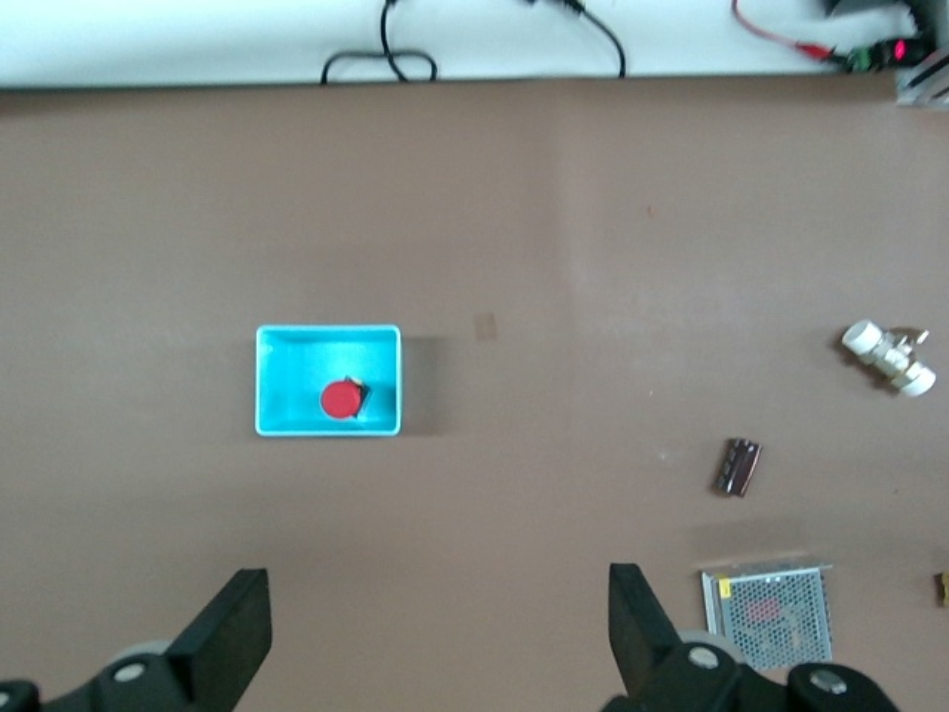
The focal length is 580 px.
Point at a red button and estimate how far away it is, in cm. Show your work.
Location: (341, 399)
Edges: (321, 399), (362, 399)
Apparent size = 362 − 321 = 41 px
Real size ≈ 4.0 cm
Depth = focal length × real size / apparent size = 580 × 4.0 / 41 = 56.6 cm
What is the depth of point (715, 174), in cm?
65.3
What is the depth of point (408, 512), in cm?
63.8
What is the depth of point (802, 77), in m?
0.658
